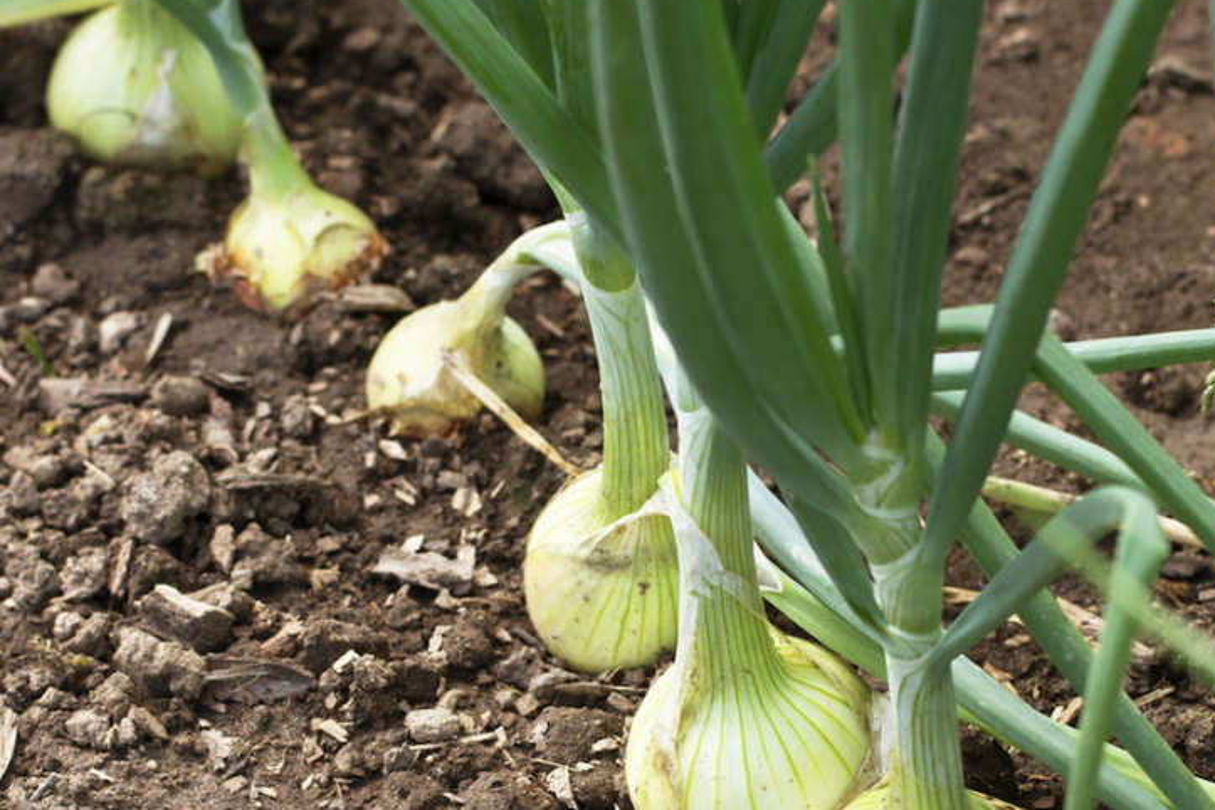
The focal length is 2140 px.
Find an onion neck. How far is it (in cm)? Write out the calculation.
Pixel: (622, 370)
Edges: (568, 199), (639, 508)
Apparent size = √((639 − 568)² + (508 − 199)²) = 317 px
Physical size ≈ 10.5 cm
Depth = focal length × physical size / apparent size = 2140 × 10.5 / 317 = 70.9 cm
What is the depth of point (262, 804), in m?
0.698
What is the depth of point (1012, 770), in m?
0.694
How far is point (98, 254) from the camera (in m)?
0.965
